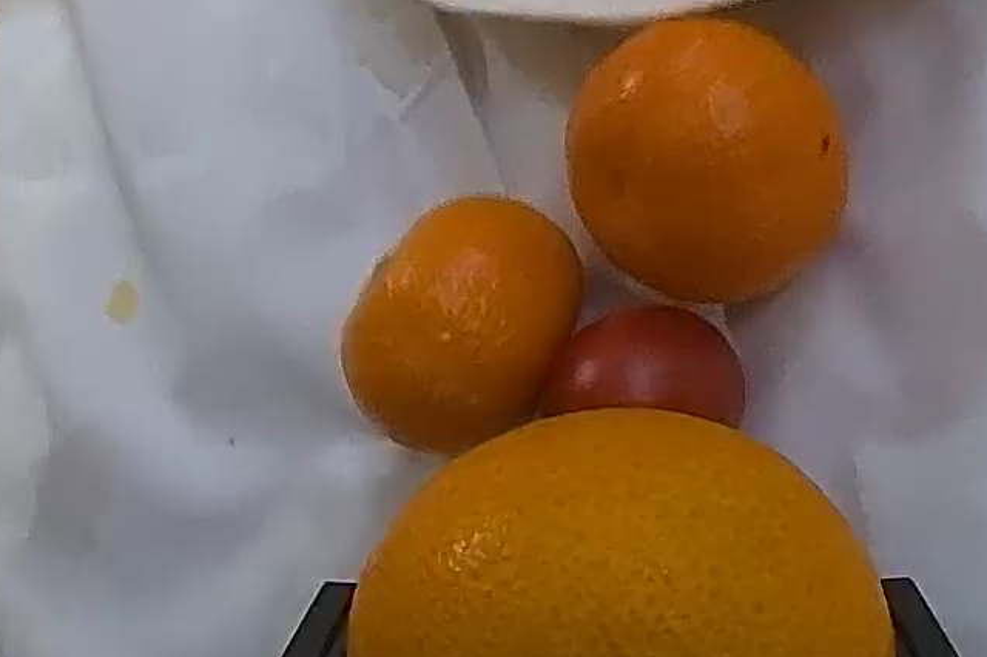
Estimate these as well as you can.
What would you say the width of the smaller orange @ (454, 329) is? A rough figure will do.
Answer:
3 cm
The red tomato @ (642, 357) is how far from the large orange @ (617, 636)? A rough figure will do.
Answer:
6 cm
